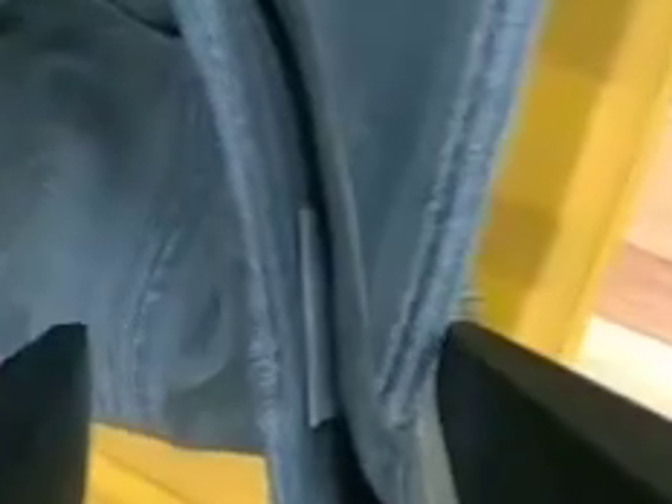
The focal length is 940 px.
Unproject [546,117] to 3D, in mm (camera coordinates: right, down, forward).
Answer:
(40, -27, 192)

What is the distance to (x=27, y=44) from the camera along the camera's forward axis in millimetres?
184

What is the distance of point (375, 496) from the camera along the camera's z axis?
0.396ft

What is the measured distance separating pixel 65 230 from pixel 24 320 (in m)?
0.03

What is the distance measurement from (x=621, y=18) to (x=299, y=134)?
0.298 ft

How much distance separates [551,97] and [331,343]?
0.09 m

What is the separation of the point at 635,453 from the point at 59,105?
0.492 feet

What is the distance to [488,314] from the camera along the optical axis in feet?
0.68

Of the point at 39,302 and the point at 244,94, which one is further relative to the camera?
the point at 39,302

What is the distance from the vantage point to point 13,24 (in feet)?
0.59

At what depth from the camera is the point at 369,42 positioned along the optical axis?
0.12m

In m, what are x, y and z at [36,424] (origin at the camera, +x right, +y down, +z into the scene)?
(-0.025, 0.014, 0.077)

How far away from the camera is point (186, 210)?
0.617ft

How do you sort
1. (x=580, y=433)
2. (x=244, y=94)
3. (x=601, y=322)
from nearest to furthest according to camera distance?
(x=580, y=433) < (x=244, y=94) < (x=601, y=322)

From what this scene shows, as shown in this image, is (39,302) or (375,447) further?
(39,302)

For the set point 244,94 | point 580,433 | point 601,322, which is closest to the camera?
point 580,433

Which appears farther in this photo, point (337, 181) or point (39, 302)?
point (39, 302)

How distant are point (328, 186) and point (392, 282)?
1.6cm

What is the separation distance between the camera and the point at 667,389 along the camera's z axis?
199 mm

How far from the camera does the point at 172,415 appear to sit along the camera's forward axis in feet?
0.66

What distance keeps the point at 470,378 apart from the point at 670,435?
0.072ft

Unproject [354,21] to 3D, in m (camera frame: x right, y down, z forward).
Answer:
(0.002, -0.029, 0.119)

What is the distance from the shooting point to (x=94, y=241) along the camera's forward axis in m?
0.20
